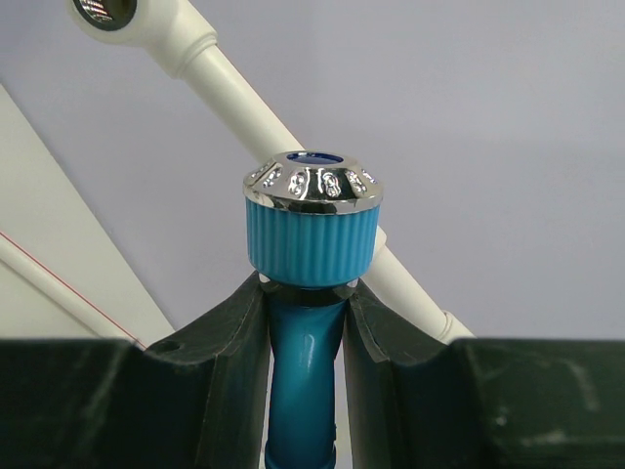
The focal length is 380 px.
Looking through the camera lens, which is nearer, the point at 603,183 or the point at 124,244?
the point at 603,183

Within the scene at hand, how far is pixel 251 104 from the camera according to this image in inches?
7.77

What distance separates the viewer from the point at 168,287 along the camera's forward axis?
2.035 feet

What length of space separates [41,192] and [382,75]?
1.751 ft

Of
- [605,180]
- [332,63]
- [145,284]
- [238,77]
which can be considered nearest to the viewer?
[238,77]

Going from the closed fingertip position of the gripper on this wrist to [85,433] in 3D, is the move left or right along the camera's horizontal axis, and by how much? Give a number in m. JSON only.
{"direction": "left", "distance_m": 0.018}

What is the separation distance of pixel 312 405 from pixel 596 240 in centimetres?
48.0

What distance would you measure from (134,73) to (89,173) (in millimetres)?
184

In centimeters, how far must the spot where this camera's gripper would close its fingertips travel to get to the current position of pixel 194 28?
13.3

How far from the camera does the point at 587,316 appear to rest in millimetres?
459

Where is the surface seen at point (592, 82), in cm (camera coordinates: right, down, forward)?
(31.9, -17.3, 43.3)

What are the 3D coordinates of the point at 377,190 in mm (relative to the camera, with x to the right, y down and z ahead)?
(16, -11, 98)

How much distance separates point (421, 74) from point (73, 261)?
54.3 cm

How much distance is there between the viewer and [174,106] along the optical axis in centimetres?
58.8

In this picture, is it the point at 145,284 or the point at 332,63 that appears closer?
the point at 332,63

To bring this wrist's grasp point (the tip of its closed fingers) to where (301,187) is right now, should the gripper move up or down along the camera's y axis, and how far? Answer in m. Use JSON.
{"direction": "up", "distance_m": 0.029}

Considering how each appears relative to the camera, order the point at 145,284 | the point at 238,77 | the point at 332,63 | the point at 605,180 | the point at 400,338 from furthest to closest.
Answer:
the point at 145,284 > the point at 332,63 > the point at 605,180 > the point at 238,77 > the point at 400,338

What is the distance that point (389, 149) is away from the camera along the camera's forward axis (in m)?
0.51

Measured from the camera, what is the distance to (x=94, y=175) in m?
0.64

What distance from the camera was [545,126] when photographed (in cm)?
45.1

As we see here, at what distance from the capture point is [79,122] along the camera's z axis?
639 millimetres

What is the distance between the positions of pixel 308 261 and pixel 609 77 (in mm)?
507

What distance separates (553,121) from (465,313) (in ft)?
0.84

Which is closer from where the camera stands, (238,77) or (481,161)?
(238,77)

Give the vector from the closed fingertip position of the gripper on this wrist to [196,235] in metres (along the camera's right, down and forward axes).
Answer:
(-0.181, -0.015, 0.449)

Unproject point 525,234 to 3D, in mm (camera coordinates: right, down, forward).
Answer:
(261, 0, 469)

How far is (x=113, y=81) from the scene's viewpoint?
613 millimetres
